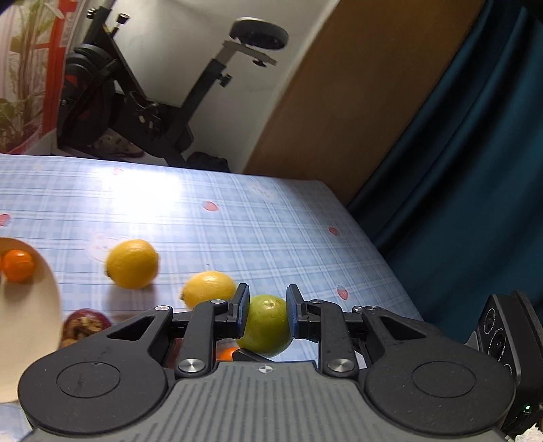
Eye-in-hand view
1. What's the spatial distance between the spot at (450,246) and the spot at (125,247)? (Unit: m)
Roughly 0.582 m in a straight line.
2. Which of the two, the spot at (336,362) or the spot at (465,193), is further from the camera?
The spot at (465,193) is further.
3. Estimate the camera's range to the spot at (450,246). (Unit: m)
Approximately 0.441 m.
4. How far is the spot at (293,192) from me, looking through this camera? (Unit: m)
Maybe 0.559 m.
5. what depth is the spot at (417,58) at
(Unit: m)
I'd estimate 0.426 m.
